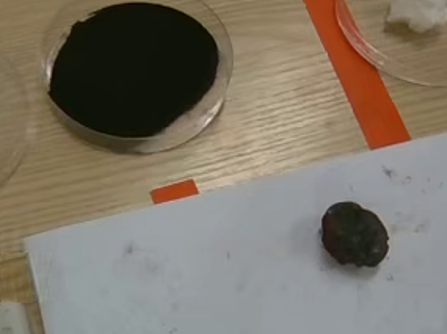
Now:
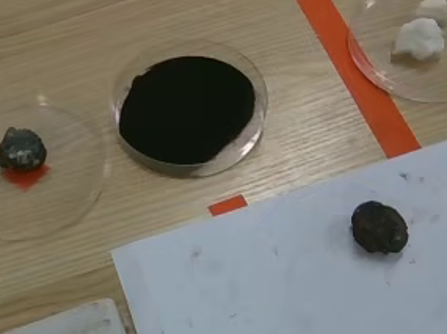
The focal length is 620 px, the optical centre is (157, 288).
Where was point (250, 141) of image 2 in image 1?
[207, 114]
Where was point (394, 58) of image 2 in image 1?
[388, 28]
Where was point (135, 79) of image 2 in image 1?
[75, 25]
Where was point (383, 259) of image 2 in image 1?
[356, 273]
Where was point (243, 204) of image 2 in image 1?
[194, 192]
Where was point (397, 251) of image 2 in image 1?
[373, 265]
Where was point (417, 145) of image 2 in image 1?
[407, 135]
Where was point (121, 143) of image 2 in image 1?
[50, 104]
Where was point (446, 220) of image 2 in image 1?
[434, 230]
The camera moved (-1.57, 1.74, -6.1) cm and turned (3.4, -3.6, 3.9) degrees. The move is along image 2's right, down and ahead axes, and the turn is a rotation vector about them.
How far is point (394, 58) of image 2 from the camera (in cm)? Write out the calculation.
In image 1: (388, 28)
Lens distortion: small
Without the rotation = (388, 28) rotated by (-3.4, 3.6, -3.9) degrees = (410, 48)
Parallax in x = 410 - 394 = 16 px
Pixels from centre = 410 - 157 = 253 px
Depth = (focal length * move right - pixels from centre * move ahead) / parallax = (620 * (-1.57) - 253 * (-6.1)) / 16 = (-973.4 - (-1543.3)) / 16 = 569.9 / 16 = 35.6 cm
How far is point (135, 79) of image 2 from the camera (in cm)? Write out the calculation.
In image 1: (75, 25)
Lens distortion: small
Without the rotation = (75, 25) rotated by (-3.4, 3.6, -3.9) degrees = (100, 74)
Parallax in x = 100 - 135 = -35 px
Pixels from centre = 100 - 157 = -57 px
Depth = (focal length * move right - pixels from centre * move ahead) / parallax = (620 * (-1.57) - (-57) * (-6.1)) / (-35) = (-973.4 - 347.7) / (-35) = -1321.1 / (-35) = 37.7 cm
